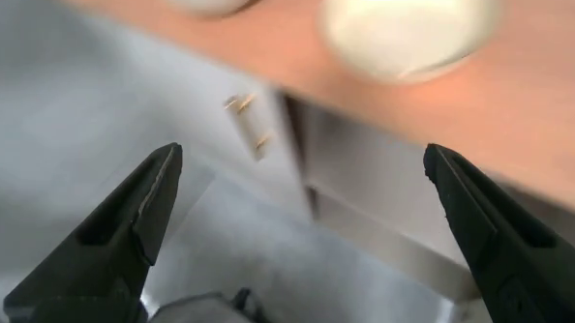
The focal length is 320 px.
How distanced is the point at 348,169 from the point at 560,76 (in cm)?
39.3

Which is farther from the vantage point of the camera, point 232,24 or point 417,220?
point 417,220

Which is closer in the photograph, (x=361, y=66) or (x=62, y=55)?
(x=361, y=66)

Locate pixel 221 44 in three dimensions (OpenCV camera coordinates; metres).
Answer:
(-0.063, -0.112, 0.297)

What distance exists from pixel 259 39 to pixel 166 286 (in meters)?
0.940

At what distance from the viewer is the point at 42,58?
0.520 m

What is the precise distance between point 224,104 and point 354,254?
0.635m

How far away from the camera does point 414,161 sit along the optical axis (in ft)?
1.940

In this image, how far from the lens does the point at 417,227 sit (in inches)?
21.40

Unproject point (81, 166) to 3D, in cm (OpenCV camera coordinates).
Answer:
(-45.1, 1.2, 68.2)

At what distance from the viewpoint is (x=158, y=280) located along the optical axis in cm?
100.6

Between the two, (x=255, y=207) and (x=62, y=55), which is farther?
(x=255, y=207)

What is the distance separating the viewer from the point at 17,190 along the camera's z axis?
1.970ft

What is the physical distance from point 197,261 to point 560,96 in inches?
39.05

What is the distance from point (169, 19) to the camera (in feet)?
1.077

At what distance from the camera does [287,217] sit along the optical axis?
3.316ft

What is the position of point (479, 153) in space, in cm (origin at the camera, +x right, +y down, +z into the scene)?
(13.2, -0.6, 21.8)

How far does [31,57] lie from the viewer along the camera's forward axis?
0.508 meters

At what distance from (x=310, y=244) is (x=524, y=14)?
79.9 centimetres

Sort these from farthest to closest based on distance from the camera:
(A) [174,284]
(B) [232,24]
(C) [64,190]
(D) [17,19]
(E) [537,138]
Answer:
(A) [174,284], (C) [64,190], (D) [17,19], (B) [232,24], (E) [537,138]

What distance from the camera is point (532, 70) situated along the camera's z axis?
239 mm

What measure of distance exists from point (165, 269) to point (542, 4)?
42.63 inches

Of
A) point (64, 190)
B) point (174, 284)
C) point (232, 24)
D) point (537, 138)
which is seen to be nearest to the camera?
point (537, 138)
